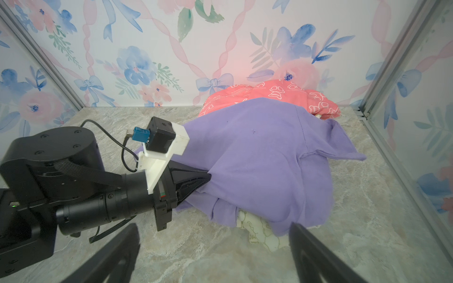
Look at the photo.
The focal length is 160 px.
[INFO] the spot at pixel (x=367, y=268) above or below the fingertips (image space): below
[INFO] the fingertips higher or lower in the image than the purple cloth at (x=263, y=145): lower
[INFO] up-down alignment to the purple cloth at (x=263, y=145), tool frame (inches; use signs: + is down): 2.0
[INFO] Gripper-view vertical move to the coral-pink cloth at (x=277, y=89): up
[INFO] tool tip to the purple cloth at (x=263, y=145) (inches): 8.8
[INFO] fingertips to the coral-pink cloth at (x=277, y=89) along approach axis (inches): 13.8
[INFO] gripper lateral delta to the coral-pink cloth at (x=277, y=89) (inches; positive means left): -6.4
